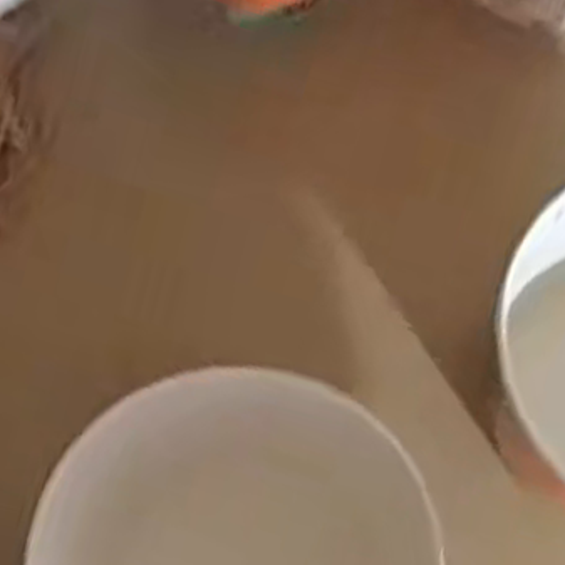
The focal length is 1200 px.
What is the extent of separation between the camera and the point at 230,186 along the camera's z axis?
2.241 ft

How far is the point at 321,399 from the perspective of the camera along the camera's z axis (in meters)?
0.495

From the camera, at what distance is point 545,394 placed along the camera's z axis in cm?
61.3

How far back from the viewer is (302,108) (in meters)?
0.681

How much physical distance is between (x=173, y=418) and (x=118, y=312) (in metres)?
0.192

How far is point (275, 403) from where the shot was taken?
0.493 metres

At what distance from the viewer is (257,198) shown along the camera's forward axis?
68.8cm

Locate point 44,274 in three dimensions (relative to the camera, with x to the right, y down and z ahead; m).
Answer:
(-0.128, -0.004, 0.652)

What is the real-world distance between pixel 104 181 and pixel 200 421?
214 millimetres

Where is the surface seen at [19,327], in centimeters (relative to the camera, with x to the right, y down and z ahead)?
(-14.1, 2.5, 64.7)

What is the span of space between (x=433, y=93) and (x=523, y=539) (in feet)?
0.835

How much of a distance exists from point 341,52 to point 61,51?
15.1 centimetres

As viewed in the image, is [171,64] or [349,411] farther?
[171,64]

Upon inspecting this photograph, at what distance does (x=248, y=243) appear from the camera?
691mm

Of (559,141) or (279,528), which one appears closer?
(279,528)

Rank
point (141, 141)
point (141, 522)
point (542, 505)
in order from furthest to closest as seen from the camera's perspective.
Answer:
point (141, 141) > point (542, 505) > point (141, 522)

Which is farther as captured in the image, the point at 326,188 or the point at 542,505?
the point at 326,188

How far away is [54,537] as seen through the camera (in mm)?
471

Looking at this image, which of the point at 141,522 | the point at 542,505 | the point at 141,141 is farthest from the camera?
the point at 141,141

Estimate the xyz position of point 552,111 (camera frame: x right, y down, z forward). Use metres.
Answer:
(0.153, -0.096, 0.693)

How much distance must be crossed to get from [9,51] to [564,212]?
0.310m

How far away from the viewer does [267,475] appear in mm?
497

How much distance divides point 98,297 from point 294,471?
20.8 centimetres
